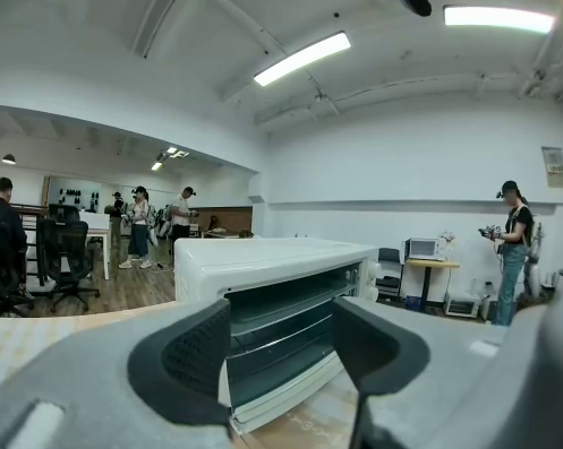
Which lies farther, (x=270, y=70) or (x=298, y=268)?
(x=270, y=70)

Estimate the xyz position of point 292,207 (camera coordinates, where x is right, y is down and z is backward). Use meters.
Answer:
(0.226, -0.341, -3.381)

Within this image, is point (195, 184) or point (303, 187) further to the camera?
point (195, 184)

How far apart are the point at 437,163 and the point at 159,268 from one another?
4999 mm

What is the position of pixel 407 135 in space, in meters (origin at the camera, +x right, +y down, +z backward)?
(1.815, -1.283, -1.937)

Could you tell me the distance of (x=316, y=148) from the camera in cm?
291.3

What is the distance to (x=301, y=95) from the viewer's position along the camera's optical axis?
252.1 cm

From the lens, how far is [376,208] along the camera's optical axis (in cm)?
237.9

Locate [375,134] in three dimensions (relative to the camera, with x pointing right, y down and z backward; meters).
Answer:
(1.455, -1.400, -2.236)

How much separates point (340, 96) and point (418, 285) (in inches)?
119.70

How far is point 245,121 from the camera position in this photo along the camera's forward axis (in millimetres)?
3113

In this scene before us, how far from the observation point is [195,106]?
2.294 metres

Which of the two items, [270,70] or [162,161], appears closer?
[270,70]

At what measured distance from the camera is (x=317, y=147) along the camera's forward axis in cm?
289.5

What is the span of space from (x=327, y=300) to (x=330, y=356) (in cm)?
16.3

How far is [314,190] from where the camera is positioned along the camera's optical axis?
298.3 cm

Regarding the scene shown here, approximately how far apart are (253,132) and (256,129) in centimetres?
14.2

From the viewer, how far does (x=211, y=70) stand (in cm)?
204.3

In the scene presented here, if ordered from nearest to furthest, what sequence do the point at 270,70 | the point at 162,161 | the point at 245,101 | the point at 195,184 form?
the point at 270,70 < the point at 245,101 < the point at 162,161 < the point at 195,184

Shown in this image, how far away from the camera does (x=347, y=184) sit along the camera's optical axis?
8.497 feet

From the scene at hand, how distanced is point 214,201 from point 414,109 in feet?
17.326

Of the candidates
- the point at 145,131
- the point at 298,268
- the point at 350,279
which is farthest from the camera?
the point at 145,131

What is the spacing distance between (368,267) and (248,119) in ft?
12.219
